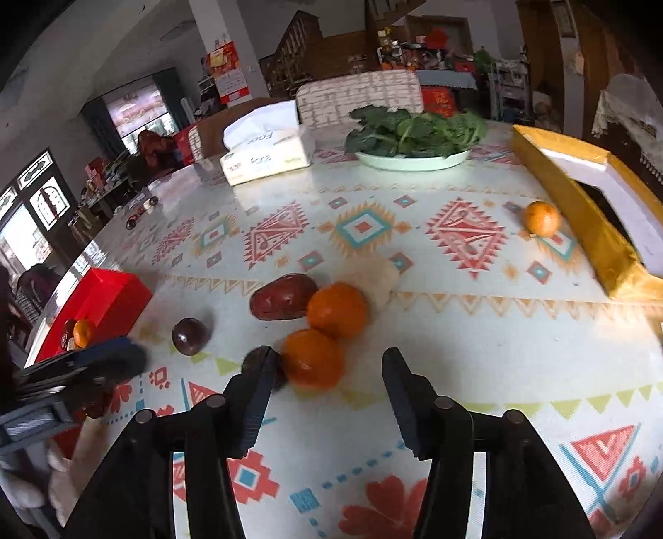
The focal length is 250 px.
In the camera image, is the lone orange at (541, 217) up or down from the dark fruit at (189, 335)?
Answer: up
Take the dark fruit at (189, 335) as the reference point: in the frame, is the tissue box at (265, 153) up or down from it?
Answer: up
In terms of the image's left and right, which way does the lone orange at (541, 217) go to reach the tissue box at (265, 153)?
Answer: left
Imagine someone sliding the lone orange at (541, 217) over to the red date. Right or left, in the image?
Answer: left
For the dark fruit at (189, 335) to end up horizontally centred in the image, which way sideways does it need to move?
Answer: right
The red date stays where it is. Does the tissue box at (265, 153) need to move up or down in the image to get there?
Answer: down
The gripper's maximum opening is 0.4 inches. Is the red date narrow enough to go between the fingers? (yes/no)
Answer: no
